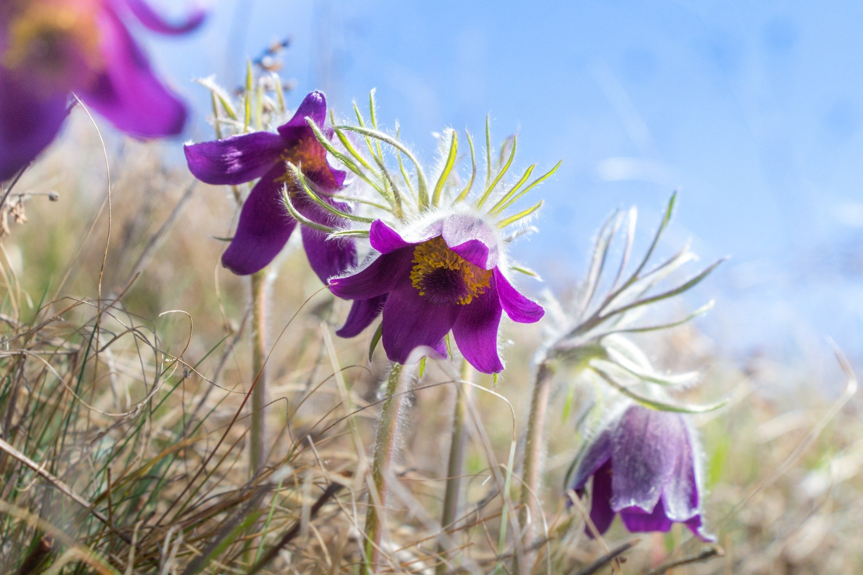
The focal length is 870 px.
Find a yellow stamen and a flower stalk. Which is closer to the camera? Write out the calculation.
Yellow stamen: pixel (451, 262), depth ~ 18.7 cm
Flower stalk: pixel (259, 369), depth ~ 21.8 cm
Comparison: 18.7 < 21.8
Answer: yellow stamen
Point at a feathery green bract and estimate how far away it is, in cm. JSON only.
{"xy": [446, 169], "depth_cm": 18.7}
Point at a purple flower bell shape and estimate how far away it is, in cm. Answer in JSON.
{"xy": [435, 290], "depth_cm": 18.8}
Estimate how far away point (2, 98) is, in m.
0.170
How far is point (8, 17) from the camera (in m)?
0.165
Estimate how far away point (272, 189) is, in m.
0.205
